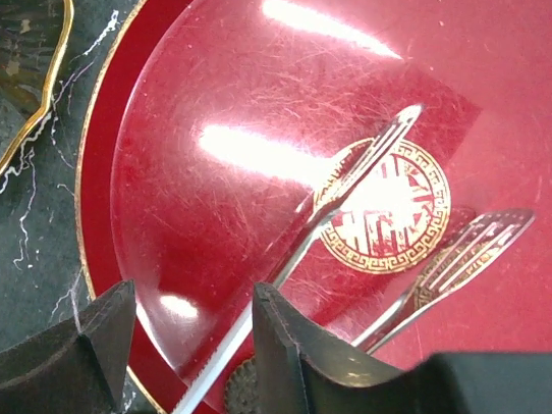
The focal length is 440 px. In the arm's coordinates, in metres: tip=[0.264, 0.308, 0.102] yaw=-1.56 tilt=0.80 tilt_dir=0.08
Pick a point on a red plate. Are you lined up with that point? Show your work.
Red plate: at (256, 78)
Where the gripper would land if it went straight down: (206, 261)
Error right in the picture ≈ 0.025 m
Error up in the picture ≈ 0.094 m
Picture right, in the arm's axes = (cos(yaw), sin(yaw)) = (cos(-1.56), sin(-1.56)) = (0.011, -1.000)
Picture up, in the arm's axes = (-sin(yaw), cos(yaw)) = (1.000, 0.011)
Move = error right × picture right + error up × picture up = 0.025 × (0.011, -1.000) + 0.094 × (1.000, 0.011) = (0.094, -0.024) m
Goal = tip + move = (0.264, 0.308) + (0.094, -0.024) = (0.358, 0.284) m
Distance to move = √(0.094² + (-0.024)²) = 0.097 m
Lined up (within 0.02 m)? 0.097 ≥ 0.02, so no
